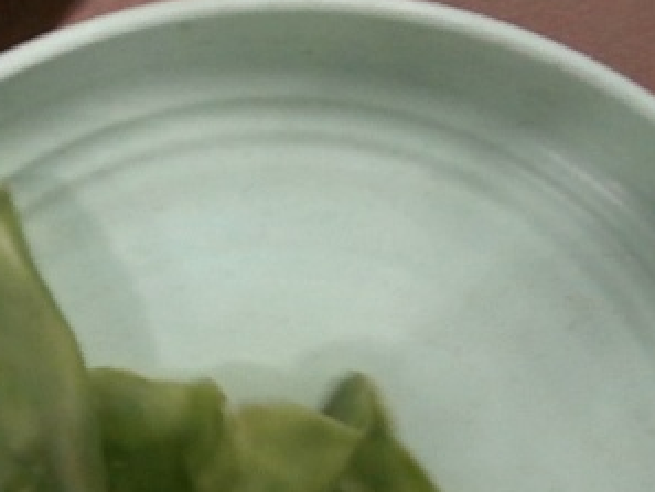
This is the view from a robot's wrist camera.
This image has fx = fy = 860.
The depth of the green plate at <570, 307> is 149 millimeters.
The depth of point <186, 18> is 124 millimeters.
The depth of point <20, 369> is 136 millimeters.
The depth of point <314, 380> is 149 millimeters.
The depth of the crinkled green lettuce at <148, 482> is 140 millimeters.
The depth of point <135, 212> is 141 millimeters.
